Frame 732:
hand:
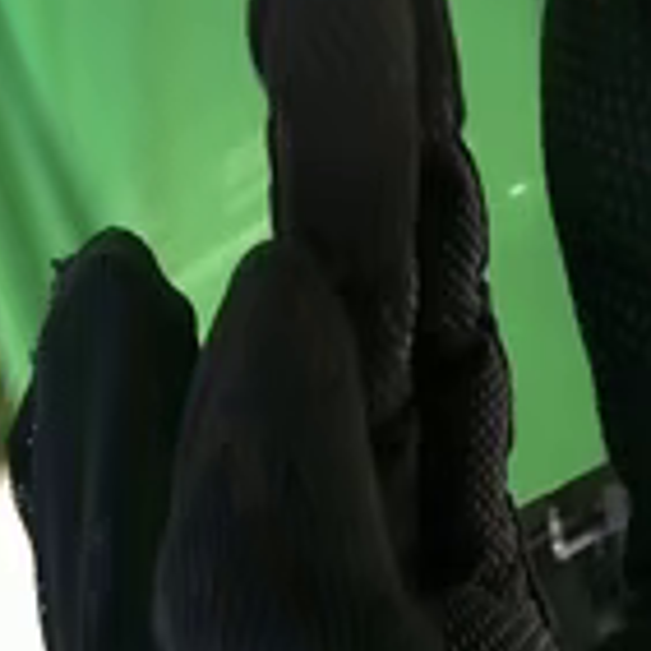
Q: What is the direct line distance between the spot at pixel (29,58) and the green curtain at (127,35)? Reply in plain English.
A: Close to 226 mm.
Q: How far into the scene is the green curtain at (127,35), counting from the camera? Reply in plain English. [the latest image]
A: Approximately 1153 mm.
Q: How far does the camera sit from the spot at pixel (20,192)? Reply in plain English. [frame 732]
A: Maybe 1182 mm.
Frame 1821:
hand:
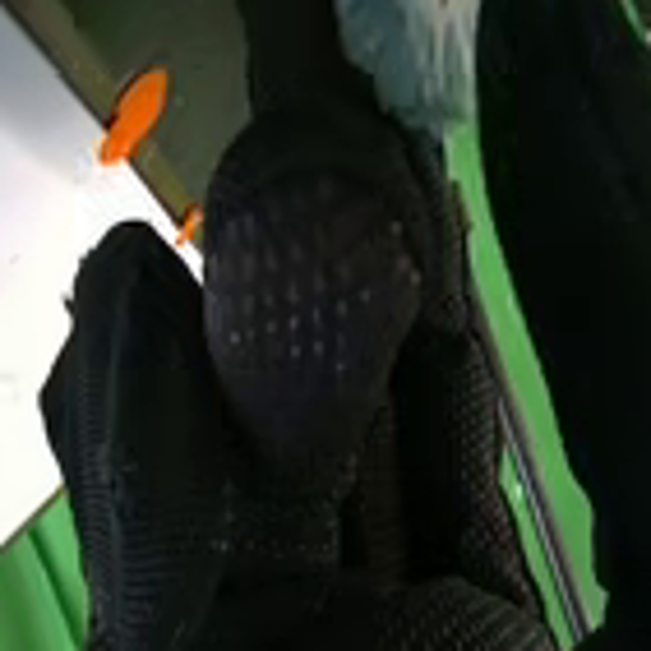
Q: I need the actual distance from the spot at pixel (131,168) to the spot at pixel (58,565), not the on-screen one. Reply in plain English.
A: ~1345 mm
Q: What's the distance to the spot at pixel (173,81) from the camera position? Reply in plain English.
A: The depth is 131 mm.
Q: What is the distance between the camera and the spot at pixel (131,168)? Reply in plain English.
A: It's roughly 145 mm from the lens.
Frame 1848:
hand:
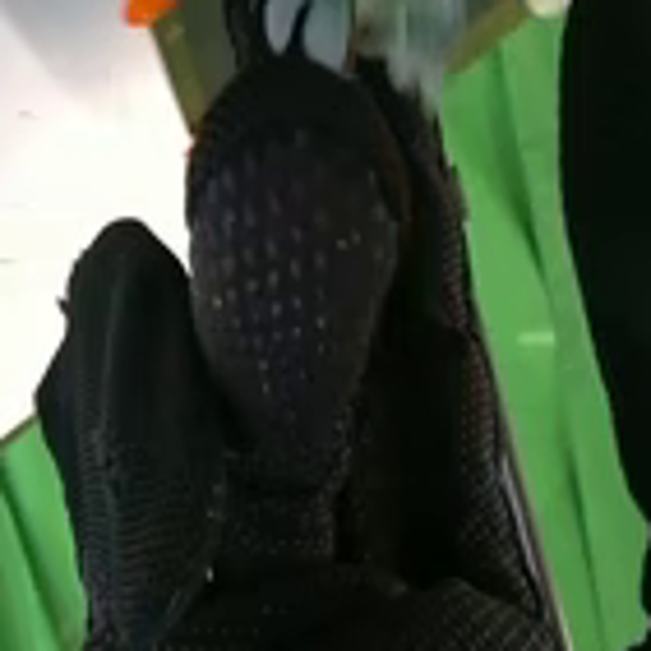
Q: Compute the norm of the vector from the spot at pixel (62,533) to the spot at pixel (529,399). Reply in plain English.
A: Just about 1165 mm.
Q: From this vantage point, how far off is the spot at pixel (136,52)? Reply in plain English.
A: 131 mm.
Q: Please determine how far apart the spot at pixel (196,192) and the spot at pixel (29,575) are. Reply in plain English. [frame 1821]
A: ~1311 mm
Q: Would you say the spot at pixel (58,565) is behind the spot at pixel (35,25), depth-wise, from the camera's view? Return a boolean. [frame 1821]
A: True
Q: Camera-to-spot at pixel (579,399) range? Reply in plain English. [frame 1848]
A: Around 1321 mm.
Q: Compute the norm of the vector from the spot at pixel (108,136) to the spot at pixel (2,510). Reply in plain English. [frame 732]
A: 1786 mm or so.
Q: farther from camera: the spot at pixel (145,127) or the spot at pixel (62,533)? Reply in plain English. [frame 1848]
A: The spot at pixel (62,533).
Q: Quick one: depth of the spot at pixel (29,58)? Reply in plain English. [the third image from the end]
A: It's roughly 1146 mm from the lens.
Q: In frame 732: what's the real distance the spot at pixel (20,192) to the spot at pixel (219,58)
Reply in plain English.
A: Estimated: 501 mm.
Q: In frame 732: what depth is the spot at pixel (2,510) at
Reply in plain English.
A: Roughly 2436 mm.
